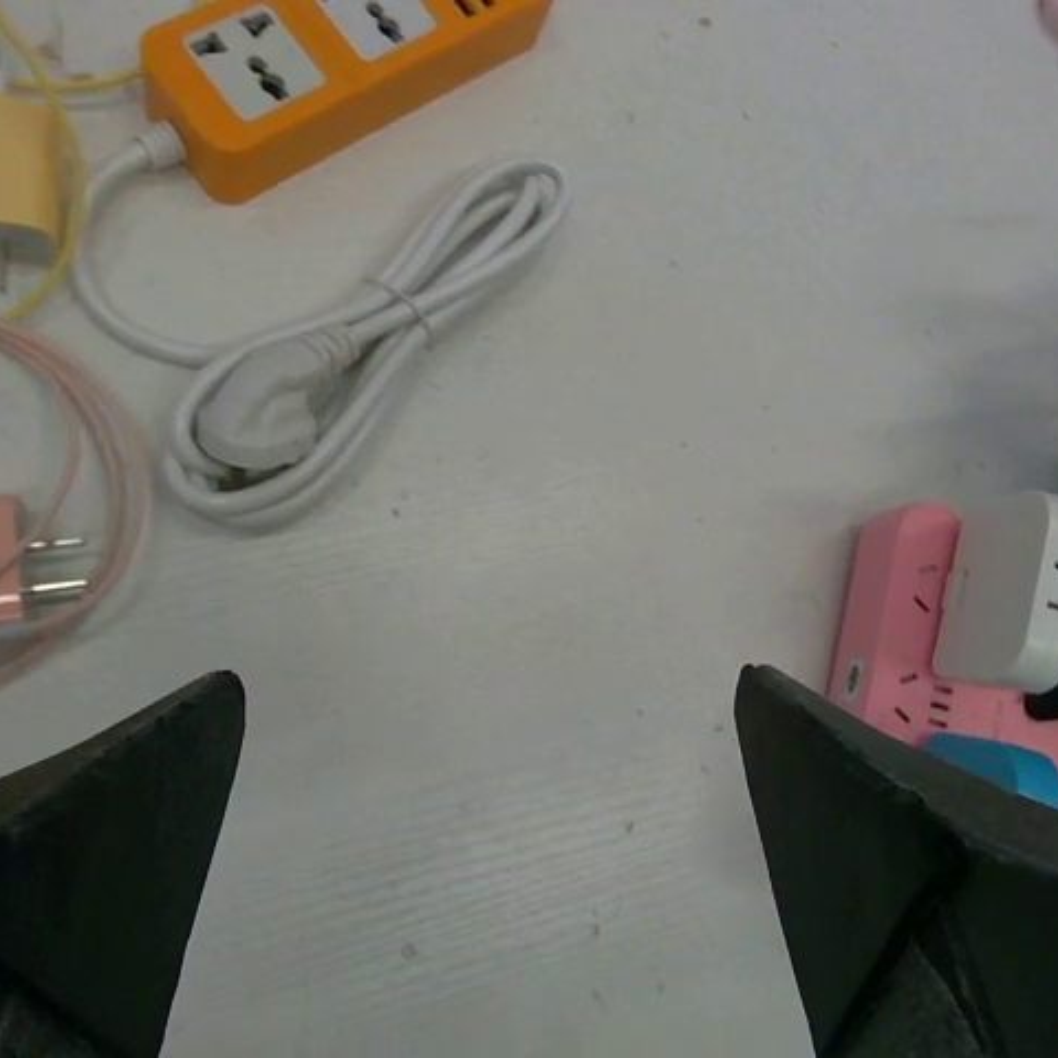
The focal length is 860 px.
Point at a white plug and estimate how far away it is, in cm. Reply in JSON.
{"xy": [1017, 585], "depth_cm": 28.6}
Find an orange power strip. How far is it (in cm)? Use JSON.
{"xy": [267, 87], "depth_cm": 28.2}
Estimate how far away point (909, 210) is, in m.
0.41
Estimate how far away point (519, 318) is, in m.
0.33
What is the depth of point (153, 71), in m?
0.27
